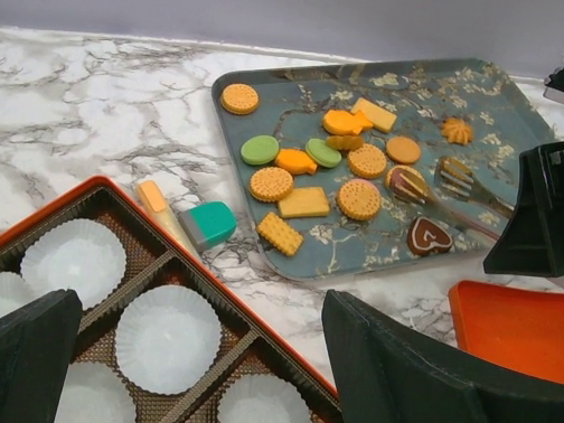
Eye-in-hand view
If the photo were rotated 180 degrees, would the round orange cookie at [358, 196] be to the right or left of the paper cup at [167, 346]? Answer: left
If a wipe transition reveals the image starting from the left edge, is the gripper revealed before or after the paper cup at [167, 346]? Answer: after
